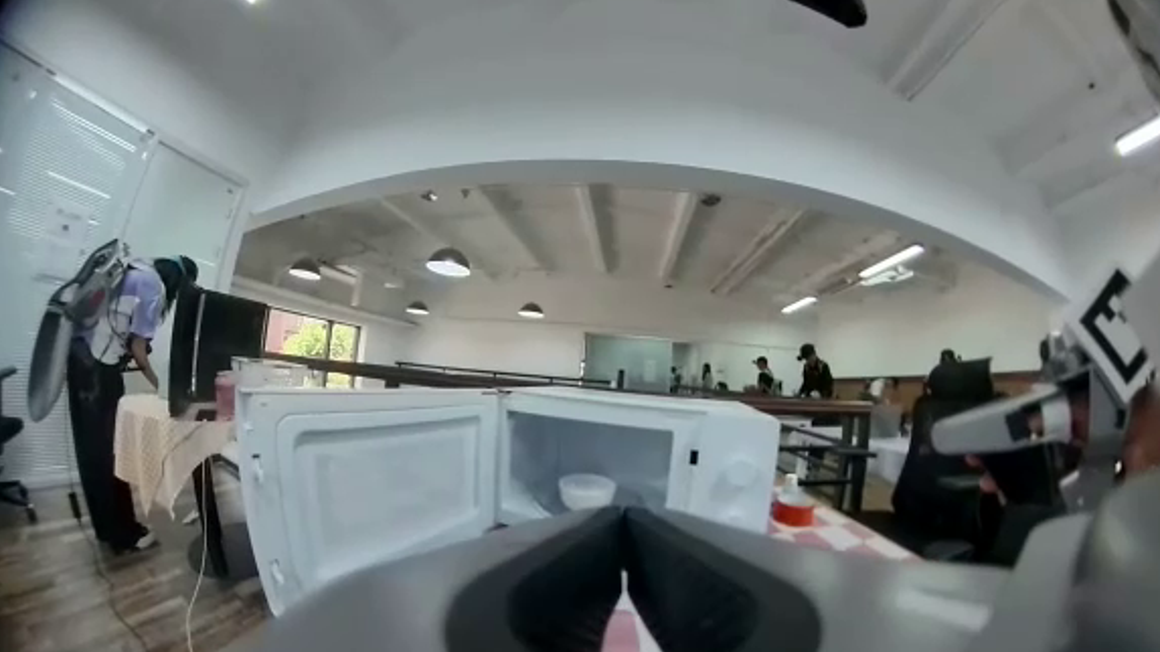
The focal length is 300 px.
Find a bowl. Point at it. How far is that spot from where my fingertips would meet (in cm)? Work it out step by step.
Where the fingertips would meet: pixel (633, 496), depth ≈ 11.0 cm
Bowl: pixel (588, 493), depth ≈ 48.0 cm
Forward = object depth - fingertip depth = 48.0 - 11.0 = 37.0 cm
Right of the fingertips ≈ -4.8 cm
Down from the fingertips ≈ 17.3 cm
Total distance = sqrt(forward^2 + right^2 + down^2) = sqrt(37.0^2 + (-4.8)^2 + 17.3^2) = 41.1 cm
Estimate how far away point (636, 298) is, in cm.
550.9
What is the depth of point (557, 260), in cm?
547.1
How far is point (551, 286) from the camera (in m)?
5.526
